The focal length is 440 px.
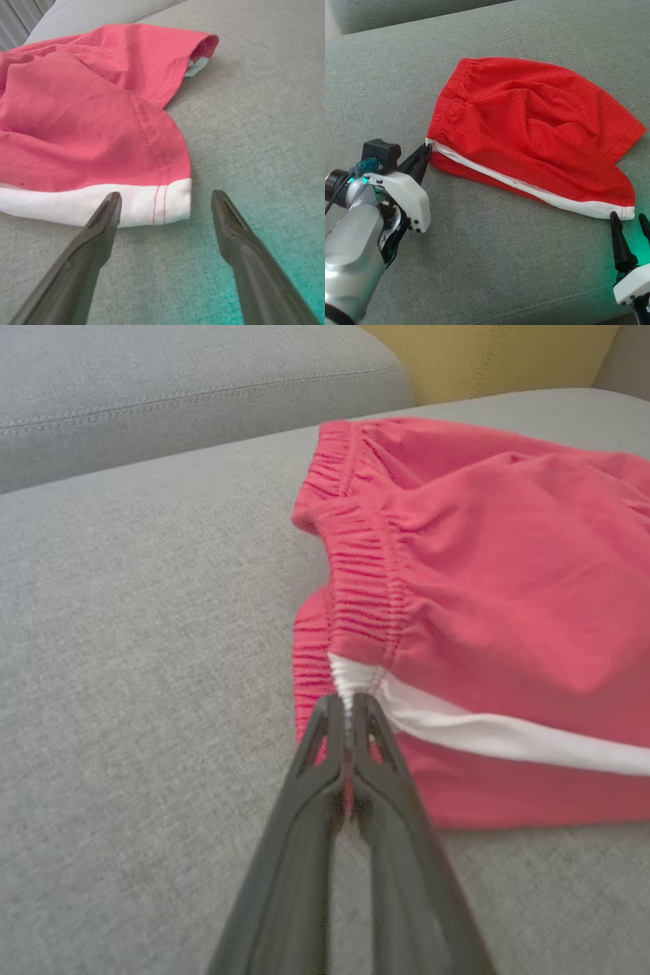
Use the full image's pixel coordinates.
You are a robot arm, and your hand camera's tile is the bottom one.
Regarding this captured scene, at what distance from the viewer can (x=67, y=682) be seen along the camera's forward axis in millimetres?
151

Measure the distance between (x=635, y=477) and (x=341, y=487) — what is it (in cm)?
18.4

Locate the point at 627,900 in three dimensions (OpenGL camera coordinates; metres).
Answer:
(0.088, -0.073, -0.118)

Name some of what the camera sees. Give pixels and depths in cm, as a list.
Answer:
- waistband [358,587]: 11.7 cm

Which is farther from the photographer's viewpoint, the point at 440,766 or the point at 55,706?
the point at 55,706

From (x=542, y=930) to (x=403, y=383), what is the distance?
652 mm

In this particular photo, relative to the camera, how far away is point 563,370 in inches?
24.81

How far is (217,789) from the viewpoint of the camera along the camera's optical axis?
12.9cm

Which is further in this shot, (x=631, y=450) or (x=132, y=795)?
(x=631, y=450)

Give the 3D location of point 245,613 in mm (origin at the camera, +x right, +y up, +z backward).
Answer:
(-31, 14, -177)

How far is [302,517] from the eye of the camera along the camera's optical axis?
0.501 ft

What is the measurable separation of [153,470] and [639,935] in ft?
1.01

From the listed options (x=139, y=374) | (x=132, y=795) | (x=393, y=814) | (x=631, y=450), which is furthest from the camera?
(x=139, y=374)

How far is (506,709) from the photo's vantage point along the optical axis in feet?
0.38

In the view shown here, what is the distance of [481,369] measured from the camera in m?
0.57

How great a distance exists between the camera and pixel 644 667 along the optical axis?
114 mm

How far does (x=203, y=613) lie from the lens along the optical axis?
17.6 centimetres
